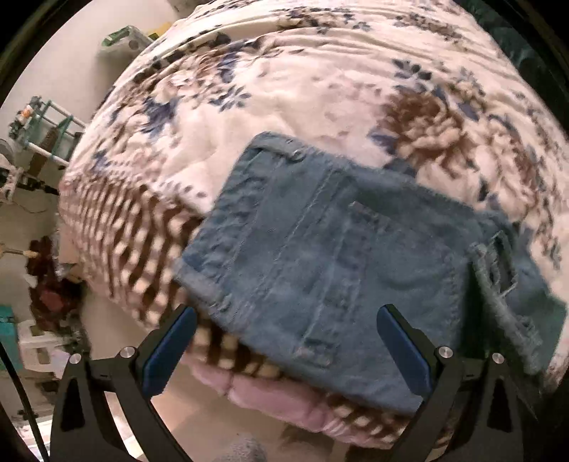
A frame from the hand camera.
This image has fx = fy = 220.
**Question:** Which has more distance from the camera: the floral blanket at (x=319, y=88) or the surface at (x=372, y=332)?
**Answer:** floral blanket at (x=319, y=88)

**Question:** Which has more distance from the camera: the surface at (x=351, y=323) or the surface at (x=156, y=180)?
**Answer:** surface at (x=156, y=180)

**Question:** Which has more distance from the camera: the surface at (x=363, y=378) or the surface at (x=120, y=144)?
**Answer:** surface at (x=120, y=144)

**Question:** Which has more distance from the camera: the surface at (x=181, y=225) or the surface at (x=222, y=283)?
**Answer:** surface at (x=181, y=225)

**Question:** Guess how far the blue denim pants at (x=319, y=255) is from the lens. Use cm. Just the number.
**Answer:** 17.7

